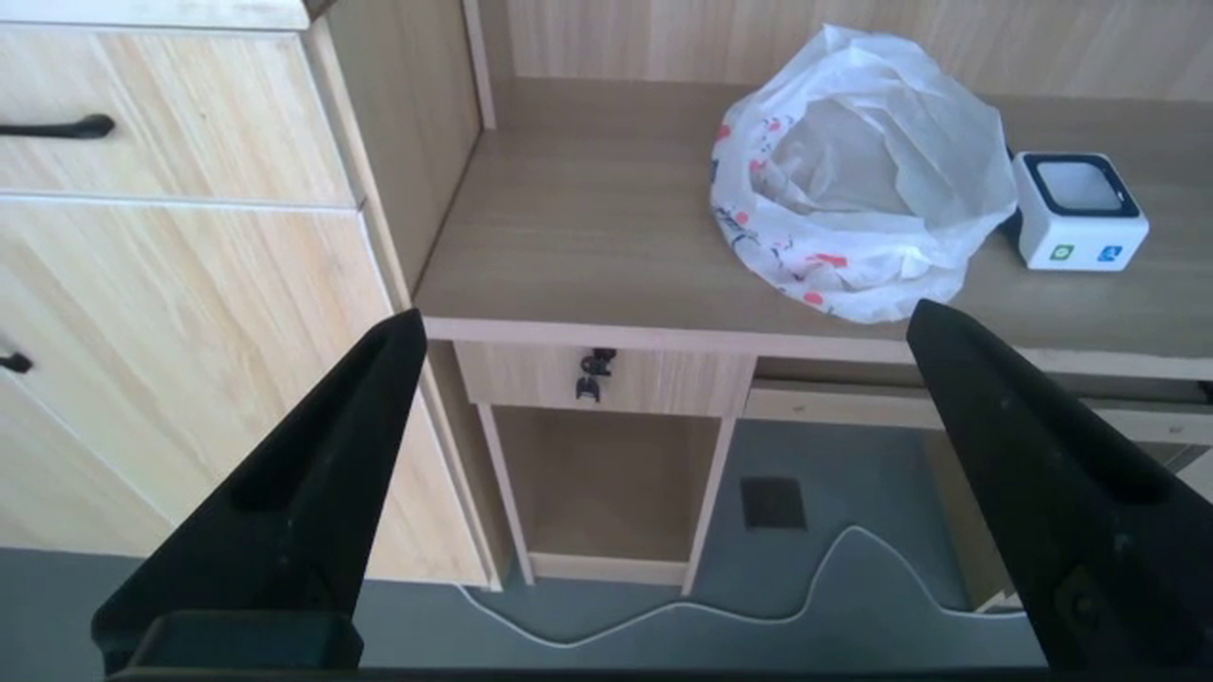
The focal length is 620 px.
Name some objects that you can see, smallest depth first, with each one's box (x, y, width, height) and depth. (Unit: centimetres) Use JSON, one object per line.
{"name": "light wood cabinet", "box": [0, 199, 485, 384], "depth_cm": 59.7}
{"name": "white plastic bag", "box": [711, 27, 305, 295], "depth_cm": 67.8}

